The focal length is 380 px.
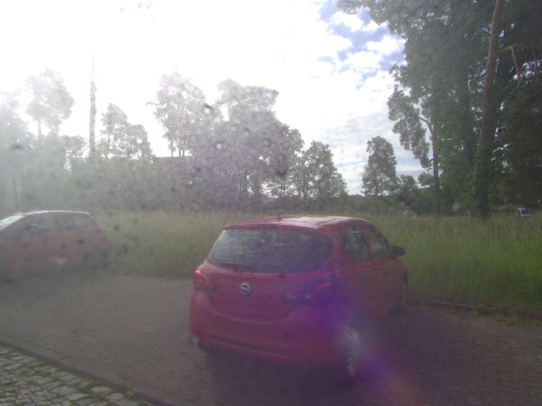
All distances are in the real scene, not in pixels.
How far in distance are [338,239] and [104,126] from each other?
7721 centimetres

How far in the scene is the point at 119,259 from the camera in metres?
10.1

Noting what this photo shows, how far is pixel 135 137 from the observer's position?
71.3 m

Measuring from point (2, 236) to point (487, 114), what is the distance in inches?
904

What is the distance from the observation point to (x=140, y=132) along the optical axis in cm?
7199

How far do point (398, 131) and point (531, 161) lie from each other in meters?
29.1

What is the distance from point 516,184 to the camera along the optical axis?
1850 centimetres

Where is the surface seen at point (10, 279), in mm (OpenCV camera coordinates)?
(-5889, 1656, 8225)

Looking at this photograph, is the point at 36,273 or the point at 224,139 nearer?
the point at 36,273

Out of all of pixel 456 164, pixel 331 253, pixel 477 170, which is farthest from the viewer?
pixel 456 164

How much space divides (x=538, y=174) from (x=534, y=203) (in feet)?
4.22

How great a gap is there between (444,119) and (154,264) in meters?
23.2

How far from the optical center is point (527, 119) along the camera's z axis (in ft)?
57.9

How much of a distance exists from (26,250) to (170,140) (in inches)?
1878

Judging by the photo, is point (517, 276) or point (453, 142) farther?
point (453, 142)

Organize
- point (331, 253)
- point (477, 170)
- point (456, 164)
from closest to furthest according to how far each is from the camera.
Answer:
point (331, 253) < point (477, 170) < point (456, 164)

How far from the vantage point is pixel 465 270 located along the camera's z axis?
6.69 metres

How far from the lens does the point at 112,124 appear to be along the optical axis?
239ft

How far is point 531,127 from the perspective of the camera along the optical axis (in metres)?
17.8

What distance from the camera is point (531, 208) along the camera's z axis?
18.2 m

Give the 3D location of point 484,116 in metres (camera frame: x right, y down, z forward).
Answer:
(11.76, -4.62, 21.67)

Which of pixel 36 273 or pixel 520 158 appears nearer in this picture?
pixel 36 273

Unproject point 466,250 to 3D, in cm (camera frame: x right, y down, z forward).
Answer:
(375, 89, 752)
